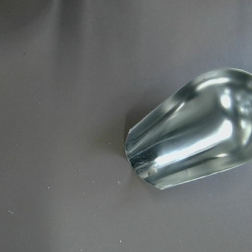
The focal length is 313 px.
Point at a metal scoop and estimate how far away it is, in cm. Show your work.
Location: (198, 129)
Opposite edges: (206, 72), (237, 166)
Apparent size = √((237 − 206)² + (166 − 72)²) = 99 px
Real size ≈ 10.0 cm
Distance = focal length × real size / apparent size = 313 × 10.0 / 99 = 31.6 cm
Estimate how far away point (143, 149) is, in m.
0.327
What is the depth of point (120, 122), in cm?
33.8
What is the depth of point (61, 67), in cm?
33.5
